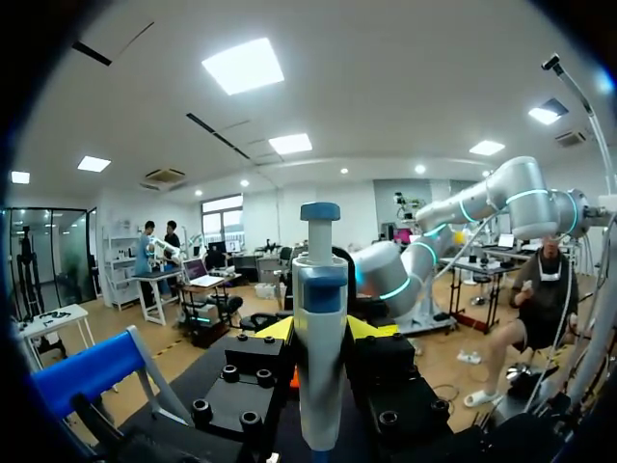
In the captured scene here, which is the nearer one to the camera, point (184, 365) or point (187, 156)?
point (184, 365)

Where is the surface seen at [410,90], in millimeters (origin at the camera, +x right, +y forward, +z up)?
(999, 1618, 1650)

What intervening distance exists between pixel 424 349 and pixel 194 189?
211.64 inches

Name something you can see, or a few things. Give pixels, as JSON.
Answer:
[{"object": "pipette", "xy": [318, 367]}]

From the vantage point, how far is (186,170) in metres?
3.186

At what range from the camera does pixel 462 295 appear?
276.7cm

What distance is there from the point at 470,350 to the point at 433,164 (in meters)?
3.915

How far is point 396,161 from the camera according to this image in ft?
12.553

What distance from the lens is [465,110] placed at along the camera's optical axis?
174.5 cm

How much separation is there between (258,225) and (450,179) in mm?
5818

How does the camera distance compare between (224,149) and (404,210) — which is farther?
(224,149)

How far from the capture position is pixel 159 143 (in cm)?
194.4

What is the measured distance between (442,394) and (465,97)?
2.959 m

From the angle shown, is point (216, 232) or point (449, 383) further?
point (216, 232)

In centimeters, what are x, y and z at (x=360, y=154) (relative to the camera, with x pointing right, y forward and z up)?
(79.5, 364.1, 166.0)

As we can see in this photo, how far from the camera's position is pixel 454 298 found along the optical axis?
273.0cm

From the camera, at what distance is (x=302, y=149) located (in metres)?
3.168

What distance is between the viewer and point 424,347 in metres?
1.624
